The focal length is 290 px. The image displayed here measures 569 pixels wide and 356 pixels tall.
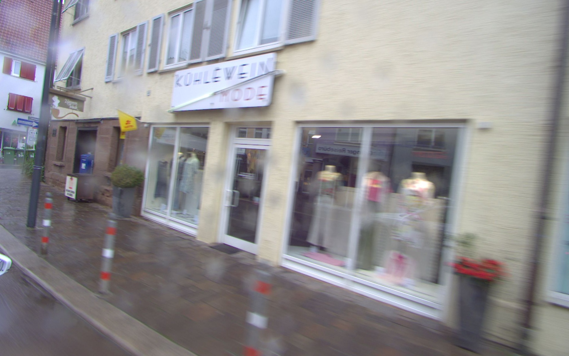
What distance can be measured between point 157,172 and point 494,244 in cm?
764

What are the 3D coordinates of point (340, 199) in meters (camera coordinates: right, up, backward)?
(1.01, -0.24, -5.43)

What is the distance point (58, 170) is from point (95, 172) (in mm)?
3562

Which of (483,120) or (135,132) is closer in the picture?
(483,120)

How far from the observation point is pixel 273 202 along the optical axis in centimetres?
509

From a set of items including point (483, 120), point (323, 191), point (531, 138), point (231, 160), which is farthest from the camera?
point (231, 160)

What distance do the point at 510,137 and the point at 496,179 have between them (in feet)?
1.51

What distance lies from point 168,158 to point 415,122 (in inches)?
263

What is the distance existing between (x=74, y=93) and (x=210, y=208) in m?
7.44

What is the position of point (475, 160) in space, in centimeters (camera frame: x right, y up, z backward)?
(219, 29, -338)

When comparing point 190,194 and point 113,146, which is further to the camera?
point 113,146

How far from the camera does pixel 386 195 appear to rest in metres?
4.67

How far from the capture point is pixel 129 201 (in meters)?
7.39

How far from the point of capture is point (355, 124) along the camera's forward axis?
433 cm

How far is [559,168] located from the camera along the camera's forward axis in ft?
9.43

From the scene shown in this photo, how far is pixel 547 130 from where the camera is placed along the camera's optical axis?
3018mm

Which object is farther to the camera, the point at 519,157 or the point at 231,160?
the point at 231,160

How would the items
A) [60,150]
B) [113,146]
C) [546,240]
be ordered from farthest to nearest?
[60,150], [113,146], [546,240]

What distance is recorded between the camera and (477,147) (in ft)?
11.0

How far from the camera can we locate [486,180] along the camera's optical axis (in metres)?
3.31

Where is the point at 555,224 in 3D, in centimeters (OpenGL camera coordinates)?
(271, -37, -294)

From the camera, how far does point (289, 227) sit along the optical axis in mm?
4942

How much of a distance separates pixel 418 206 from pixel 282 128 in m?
2.48
